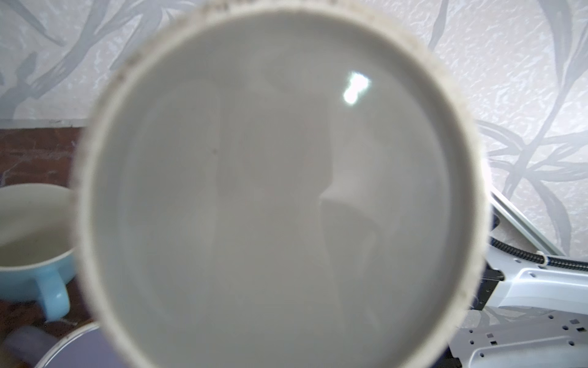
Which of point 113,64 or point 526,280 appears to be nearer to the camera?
point 526,280

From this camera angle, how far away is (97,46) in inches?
13.77

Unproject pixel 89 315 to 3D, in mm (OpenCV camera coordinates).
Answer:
(-241, 146, 243)

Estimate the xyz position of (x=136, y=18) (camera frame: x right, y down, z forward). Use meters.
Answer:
(-0.275, -0.271, 0.362)

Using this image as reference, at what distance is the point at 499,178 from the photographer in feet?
1.788

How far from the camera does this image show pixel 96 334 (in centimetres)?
17.7

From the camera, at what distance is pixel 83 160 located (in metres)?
0.068

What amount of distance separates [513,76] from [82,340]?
2.773 ft

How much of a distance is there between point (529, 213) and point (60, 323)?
0.929 metres

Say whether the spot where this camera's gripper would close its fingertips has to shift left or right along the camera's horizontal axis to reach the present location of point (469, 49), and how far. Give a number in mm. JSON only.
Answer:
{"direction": "right", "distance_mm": 437}

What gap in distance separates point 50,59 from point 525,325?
0.841 metres

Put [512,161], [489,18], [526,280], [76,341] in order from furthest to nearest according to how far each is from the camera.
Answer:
1. [512,161]
2. [489,18]
3. [526,280]
4. [76,341]

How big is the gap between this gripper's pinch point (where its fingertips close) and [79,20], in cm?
48.4

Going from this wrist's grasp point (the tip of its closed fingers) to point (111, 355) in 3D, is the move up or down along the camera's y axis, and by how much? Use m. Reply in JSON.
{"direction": "down", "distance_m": 0.087}

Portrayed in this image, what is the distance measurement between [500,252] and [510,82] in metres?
0.442

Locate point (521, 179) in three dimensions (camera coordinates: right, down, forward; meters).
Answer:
(0.584, -0.009, 0.526)

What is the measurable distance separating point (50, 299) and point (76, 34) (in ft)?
1.216

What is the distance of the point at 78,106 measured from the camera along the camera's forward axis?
389 millimetres

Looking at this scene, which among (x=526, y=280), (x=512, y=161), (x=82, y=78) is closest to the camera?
(x=526, y=280)

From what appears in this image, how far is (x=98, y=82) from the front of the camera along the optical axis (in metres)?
0.386

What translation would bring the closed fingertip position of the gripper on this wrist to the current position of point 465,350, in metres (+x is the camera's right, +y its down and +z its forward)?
(0.291, 0.211, 0.252)

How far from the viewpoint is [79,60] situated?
0.347 metres

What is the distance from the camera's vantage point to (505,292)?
0.261 metres

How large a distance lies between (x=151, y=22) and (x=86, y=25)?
0.097 metres

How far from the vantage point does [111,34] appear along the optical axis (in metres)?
0.353

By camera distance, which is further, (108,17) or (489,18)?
(489,18)

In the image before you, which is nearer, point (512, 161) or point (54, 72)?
point (54, 72)
